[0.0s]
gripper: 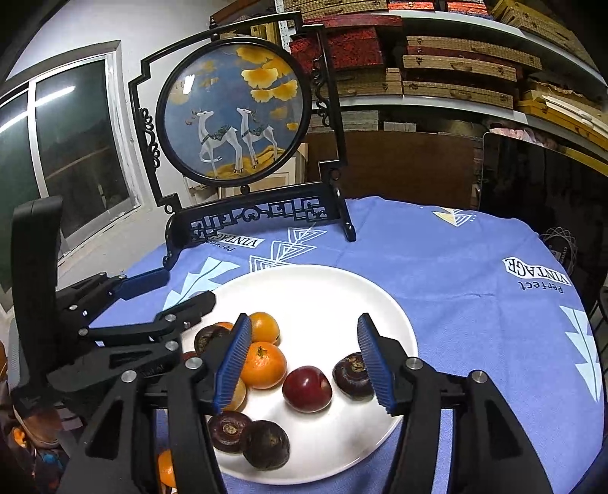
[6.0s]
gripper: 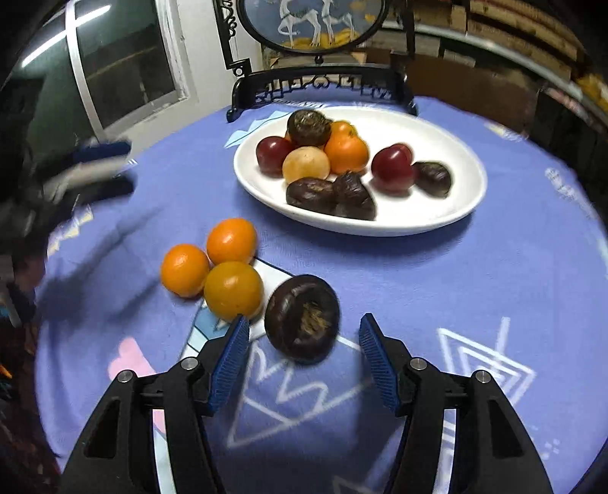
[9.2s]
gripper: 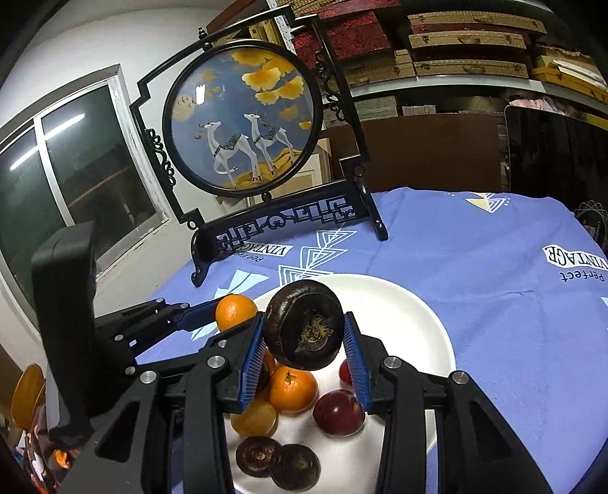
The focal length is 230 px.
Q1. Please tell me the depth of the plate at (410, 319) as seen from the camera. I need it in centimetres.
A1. 21.1 centimeters

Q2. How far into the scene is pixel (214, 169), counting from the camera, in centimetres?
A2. 39.7 centimeters

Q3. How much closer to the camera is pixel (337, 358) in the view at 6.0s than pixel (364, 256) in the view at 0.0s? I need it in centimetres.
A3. 24.9 centimeters

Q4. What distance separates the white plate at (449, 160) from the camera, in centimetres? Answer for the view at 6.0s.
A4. 21.3 centimeters

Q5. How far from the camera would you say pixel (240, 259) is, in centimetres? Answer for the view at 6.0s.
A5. 15.1 centimeters

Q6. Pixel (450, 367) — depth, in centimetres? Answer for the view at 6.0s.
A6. 10.7 centimeters

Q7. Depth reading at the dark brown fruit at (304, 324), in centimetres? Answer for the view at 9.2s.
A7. 10.5 centimeters

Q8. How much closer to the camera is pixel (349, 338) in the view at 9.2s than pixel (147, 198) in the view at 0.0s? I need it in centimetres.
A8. 101.3 centimeters

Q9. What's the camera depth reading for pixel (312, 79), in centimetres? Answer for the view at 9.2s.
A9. 30.2 centimeters

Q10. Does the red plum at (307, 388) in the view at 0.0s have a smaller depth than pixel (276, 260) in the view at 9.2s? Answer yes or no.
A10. yes

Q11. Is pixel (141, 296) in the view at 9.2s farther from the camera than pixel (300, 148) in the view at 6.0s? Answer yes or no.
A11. yes

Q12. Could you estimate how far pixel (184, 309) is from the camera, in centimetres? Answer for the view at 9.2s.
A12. 16.4 centimeters

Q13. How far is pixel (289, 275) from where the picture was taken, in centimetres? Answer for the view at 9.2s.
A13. 37.3 centimeters

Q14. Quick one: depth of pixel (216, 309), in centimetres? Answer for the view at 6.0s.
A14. 12.6 centimeters

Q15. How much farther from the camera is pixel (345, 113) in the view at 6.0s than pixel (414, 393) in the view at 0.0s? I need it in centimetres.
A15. 22.4 centimeters

